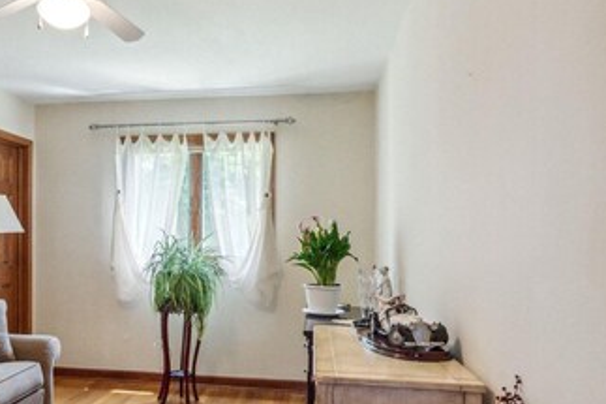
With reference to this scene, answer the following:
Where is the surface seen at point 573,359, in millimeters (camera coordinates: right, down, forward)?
(514, 316, 1115)

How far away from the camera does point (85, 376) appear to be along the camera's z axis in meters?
4.26

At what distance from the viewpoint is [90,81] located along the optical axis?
12.8 feet

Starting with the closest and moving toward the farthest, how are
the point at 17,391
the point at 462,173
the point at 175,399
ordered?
the point at 462,173, the point at 17,391, the point at 175,399

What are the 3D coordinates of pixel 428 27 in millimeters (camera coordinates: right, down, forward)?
(506, -739, 2422)

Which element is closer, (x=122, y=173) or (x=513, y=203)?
(x=513, y=203)

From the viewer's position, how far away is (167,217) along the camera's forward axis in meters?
4.30

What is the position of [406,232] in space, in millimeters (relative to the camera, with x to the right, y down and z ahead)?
(530, 176, 2962)

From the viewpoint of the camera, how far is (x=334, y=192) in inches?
174

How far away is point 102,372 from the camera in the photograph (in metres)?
4.27

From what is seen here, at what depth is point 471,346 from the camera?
1762mm

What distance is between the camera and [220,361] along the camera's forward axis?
169 inches

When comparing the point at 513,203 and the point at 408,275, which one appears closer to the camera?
the point at 513,203

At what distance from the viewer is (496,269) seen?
1553mm

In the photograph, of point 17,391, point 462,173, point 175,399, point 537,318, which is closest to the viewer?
point 537,318

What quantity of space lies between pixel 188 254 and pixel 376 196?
1.59 metres

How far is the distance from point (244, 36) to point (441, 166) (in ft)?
5.27

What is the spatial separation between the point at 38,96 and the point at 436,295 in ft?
12.2

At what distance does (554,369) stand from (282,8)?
88.5 inches

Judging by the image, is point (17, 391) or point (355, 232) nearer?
point (17, 391)

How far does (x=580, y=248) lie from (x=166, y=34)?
2627 millimetres

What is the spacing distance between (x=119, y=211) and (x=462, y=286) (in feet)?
10.6

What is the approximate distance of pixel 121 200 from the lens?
14.1ft
